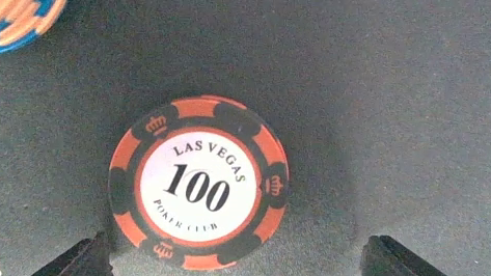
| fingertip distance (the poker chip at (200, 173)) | 2.4 centimetres |
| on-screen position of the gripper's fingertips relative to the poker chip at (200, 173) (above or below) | below |
